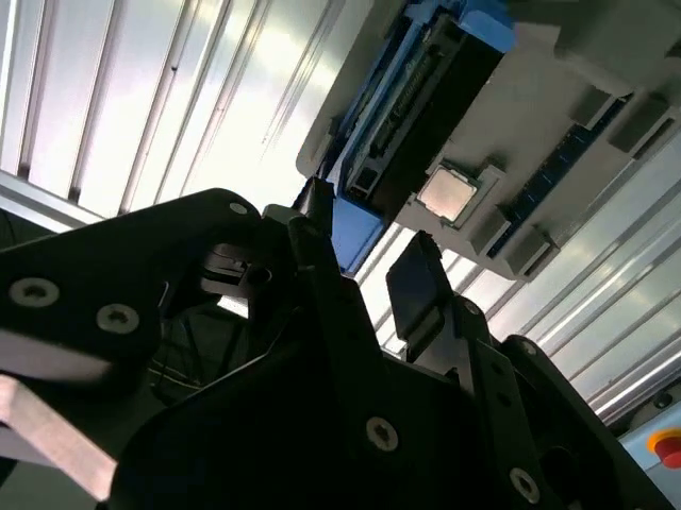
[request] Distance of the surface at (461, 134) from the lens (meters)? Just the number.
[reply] 0.290
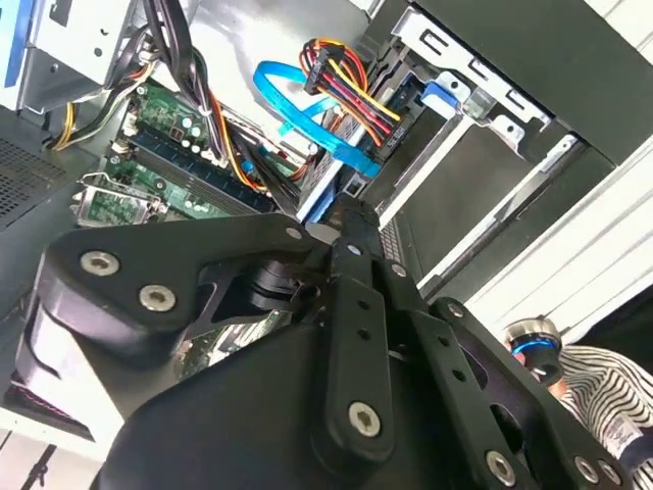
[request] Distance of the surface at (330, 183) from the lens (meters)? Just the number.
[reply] 0.225
